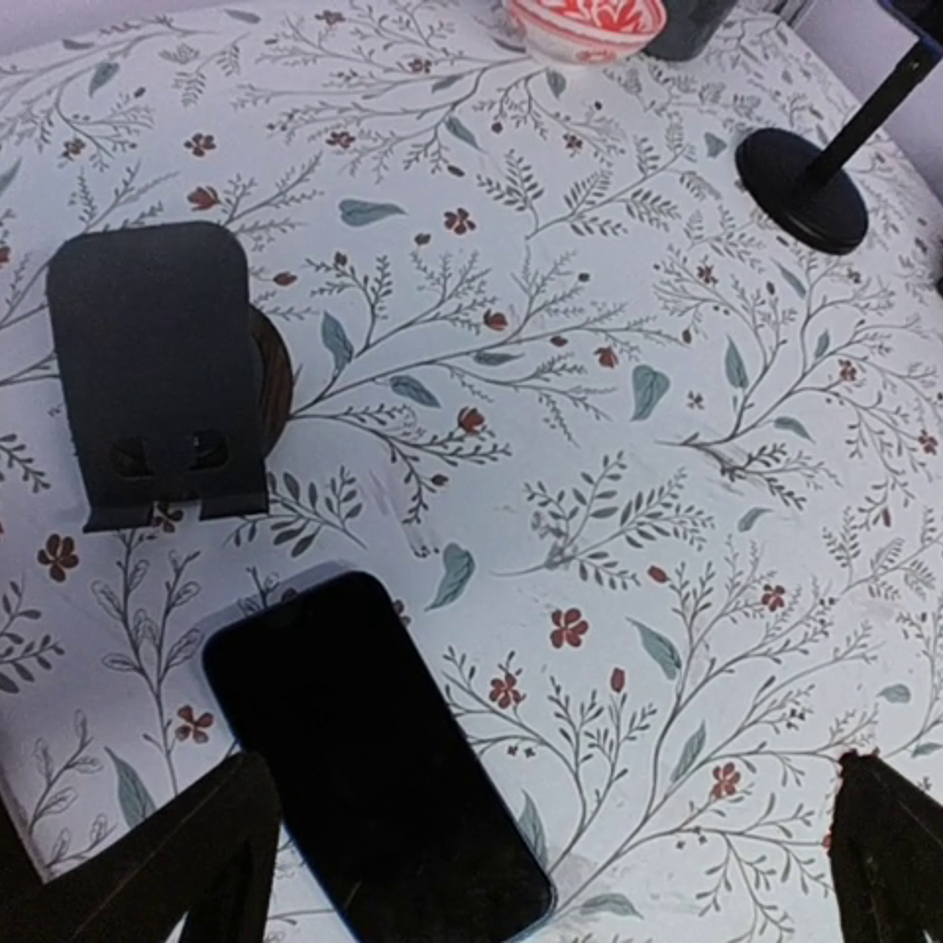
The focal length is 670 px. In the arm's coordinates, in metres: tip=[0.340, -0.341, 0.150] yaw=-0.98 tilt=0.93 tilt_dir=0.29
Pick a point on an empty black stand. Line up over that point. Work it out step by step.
Empty black stand: pixel (154, 376)
Where the gripper would land: (407, 768)
Error right in the image ≈ -0.100 m
Error up in the image ≈ 0.113 m
Image right, in the arm's axes = (cos(yaw), sin(yaw)) = (cos(-0.98), sin(-0.98)) = (0.557, -0.830)
Image up, in the arm's axes = (-sin(yaw), cos(yaw)) = (0.830, 0.557)
Move = error right × image right + error up × image up = -0.100 × (0.557, -0.830) + 0.113 × (0.830, 0.557) = (0.038, 0.146) m
Target = tip + move = (0.340, -0.341) + (0.038, 0.146) = (0.378, -0.195) m
Distance to move = √(0.038² + 0.146²) = 0.151 m
Lined up already (within 0.02 m)? 0.151 ≥ 0.02, so no
